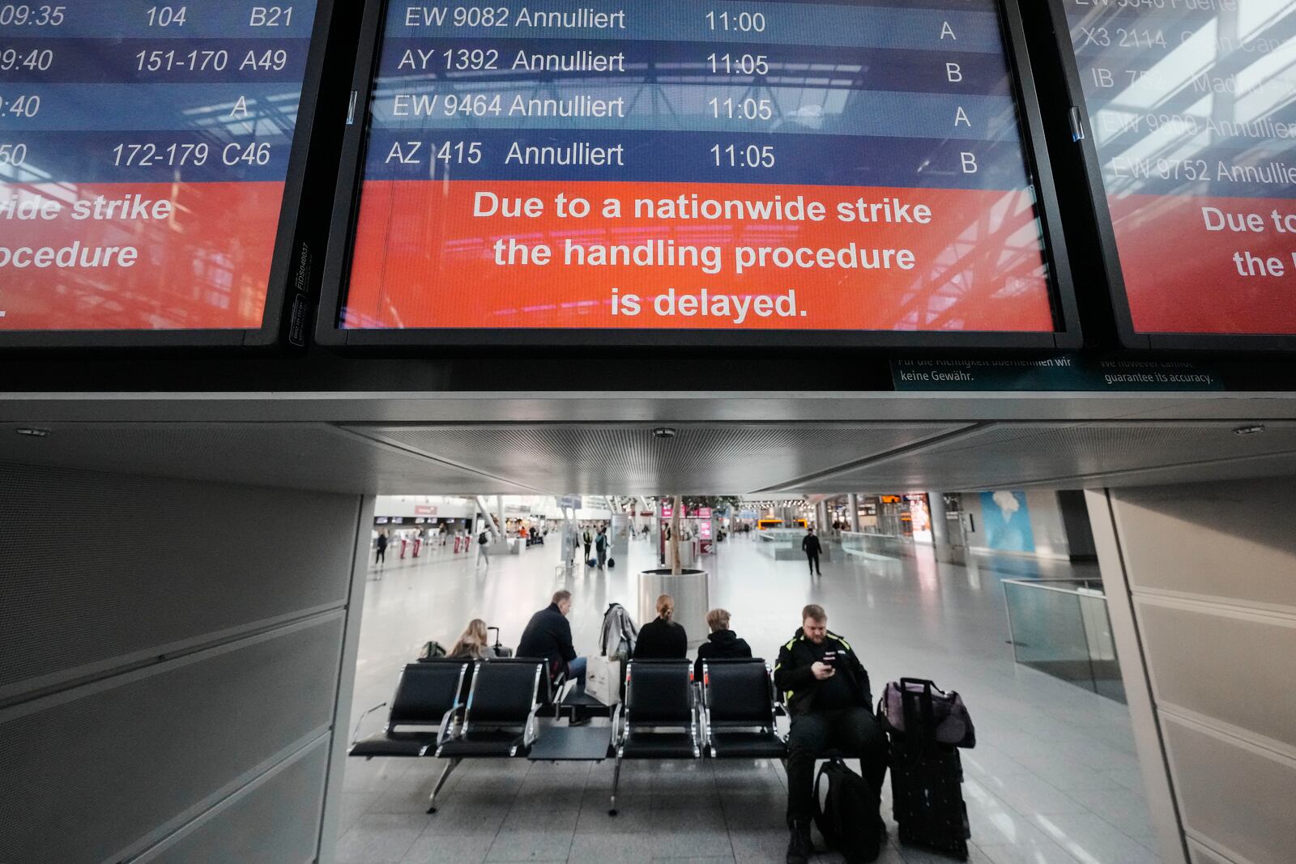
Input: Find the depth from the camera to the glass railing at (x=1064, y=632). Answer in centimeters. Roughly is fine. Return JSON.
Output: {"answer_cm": 460}
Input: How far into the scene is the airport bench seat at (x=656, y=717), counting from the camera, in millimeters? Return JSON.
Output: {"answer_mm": 3075}
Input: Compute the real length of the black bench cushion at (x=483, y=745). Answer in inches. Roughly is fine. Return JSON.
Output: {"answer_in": 16}
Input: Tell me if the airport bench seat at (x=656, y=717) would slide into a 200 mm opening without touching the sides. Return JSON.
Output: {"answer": false}
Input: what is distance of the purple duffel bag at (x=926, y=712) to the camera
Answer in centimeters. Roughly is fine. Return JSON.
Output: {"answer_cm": 262}
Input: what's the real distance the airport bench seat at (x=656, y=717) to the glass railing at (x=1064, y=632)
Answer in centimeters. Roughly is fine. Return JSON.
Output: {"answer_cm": 357}
